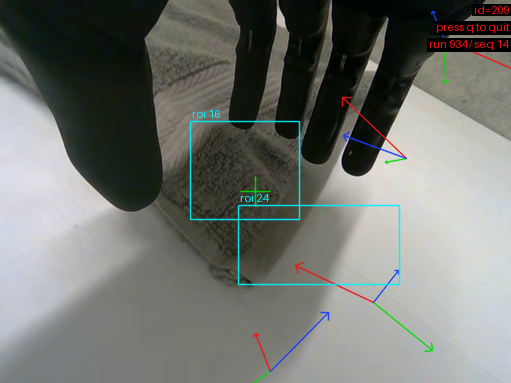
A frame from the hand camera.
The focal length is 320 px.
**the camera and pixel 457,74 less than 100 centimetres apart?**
yes

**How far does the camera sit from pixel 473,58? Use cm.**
52.3

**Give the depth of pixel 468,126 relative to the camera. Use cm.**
49.9

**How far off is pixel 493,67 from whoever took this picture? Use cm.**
51.4

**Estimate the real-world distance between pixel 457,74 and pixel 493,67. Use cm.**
4.9

